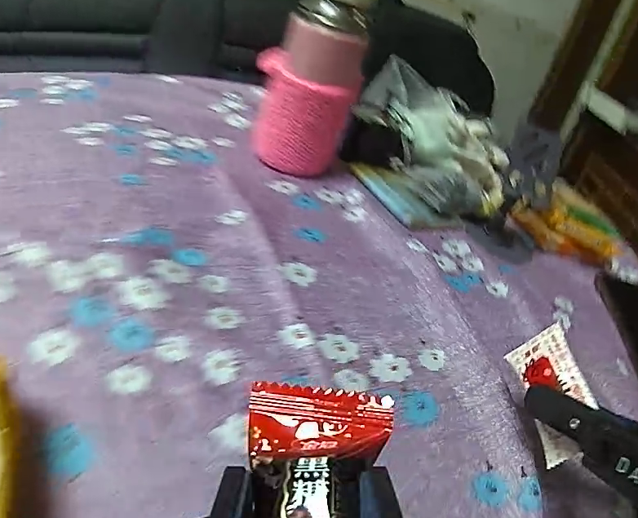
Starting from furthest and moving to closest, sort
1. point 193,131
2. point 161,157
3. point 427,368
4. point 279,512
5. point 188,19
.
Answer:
point 188,19 > point 193,131 > point 161,157 > point 427,368 > point 279,512

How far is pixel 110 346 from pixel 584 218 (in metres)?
0.470

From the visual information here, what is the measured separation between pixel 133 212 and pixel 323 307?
0.157 meters

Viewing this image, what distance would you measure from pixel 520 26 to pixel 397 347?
5.671 ft

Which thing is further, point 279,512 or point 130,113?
point 130,113

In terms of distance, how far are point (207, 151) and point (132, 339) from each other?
253 mm

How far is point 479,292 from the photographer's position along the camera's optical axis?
1.276ft

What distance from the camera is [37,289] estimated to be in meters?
0.248

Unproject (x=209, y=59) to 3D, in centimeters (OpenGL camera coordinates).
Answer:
(-28.2, 54.2, -125.2)

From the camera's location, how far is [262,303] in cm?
30.6

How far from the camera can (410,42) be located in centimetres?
138.1

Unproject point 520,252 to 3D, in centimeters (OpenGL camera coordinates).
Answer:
(20.3, 1.3, -48.3)

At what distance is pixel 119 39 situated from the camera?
3.871ft

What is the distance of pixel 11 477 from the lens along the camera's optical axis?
15.1 cm

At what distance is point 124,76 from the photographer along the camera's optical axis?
1.861 ft

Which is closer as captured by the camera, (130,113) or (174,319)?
(174,319)

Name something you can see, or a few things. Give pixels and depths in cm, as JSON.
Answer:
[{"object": "pink knit-sleeved flask", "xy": [308, 106], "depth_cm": 41.7}, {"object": "white-and-red sachet", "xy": [549, 375], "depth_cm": 24.7}, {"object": "purple flowered tablecloth", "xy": [145, 212], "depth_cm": 35.6}, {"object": "red candy", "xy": [308, 506], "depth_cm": 10.3}]

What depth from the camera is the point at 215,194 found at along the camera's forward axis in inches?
15.67
